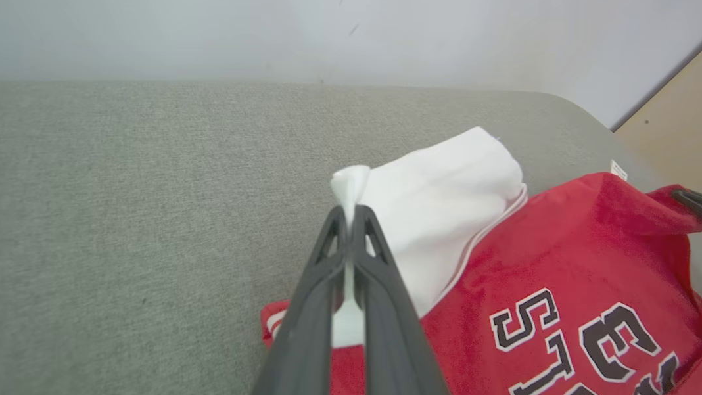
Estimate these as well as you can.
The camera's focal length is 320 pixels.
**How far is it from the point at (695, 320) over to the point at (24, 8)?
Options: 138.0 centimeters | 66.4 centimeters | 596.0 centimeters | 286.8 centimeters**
66.4 centimeters

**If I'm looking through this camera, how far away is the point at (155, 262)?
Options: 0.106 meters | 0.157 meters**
0.157 meters

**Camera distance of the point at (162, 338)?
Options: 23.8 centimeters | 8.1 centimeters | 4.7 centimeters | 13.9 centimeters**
13.9 centimeters

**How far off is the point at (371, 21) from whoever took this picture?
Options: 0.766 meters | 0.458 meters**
0.458 meters

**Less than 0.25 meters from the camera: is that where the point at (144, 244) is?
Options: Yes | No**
Yes

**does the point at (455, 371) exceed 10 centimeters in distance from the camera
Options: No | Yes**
Yes

